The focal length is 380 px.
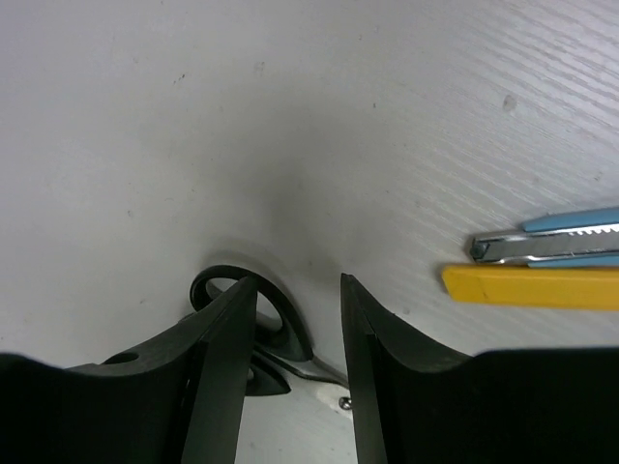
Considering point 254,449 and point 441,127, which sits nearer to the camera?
point 441,127

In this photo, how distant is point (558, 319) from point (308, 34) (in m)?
0.139

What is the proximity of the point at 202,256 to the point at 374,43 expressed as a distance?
0.113 meters

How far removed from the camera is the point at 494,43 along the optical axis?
12.1 centimetres

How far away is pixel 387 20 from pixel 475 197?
0.068 meters

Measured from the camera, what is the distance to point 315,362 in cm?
17.5

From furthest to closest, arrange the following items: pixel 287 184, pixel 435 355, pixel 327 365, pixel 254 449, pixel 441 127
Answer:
1. pixel 254 449
2. pixel 327 365
3. pixel 287 184
4. pixel 441 127
5. pixel 435 355

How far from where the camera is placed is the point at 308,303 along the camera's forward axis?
167 mm

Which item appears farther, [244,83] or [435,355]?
[244,83]

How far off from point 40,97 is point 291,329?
15.5 centimetres

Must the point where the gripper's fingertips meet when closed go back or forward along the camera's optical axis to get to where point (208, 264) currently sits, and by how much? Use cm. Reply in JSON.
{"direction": "forward", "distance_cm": 2.6}

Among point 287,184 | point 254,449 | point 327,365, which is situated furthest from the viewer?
point 254,449

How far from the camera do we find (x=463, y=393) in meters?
0.036

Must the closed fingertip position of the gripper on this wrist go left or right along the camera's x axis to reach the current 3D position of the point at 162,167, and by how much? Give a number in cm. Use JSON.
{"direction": "left", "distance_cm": 6.0}

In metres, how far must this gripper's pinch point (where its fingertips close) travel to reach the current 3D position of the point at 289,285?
0.018

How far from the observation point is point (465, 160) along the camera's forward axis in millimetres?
133

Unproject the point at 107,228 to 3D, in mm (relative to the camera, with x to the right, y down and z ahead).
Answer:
(-99, -3, 184)

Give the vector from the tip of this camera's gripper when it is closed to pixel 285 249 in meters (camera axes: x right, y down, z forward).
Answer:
(-0.006, -0.013, 0.013)

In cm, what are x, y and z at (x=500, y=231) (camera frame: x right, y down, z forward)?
(6.8, -0.1, 13.7)

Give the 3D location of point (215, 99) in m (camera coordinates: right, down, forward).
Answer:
(-0.038, -0.054, 0.151)

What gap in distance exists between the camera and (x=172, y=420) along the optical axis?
0.061 meters

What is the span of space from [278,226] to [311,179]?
25 mm

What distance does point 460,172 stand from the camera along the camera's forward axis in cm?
13.5

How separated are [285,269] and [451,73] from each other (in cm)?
9.7

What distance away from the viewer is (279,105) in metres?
0.145

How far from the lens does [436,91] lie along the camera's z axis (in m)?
0.129

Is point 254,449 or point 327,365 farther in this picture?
point 254,449
